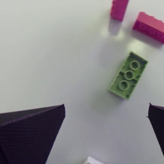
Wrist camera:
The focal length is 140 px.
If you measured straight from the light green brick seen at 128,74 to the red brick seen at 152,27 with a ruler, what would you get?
83 mm

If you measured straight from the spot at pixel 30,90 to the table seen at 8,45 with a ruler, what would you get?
103 mm

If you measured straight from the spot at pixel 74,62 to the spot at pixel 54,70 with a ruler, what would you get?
35 mm

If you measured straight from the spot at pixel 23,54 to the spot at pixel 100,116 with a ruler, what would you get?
166 mm

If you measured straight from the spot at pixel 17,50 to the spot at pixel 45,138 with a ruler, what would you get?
198 mm

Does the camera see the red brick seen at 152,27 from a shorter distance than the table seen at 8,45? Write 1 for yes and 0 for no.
1

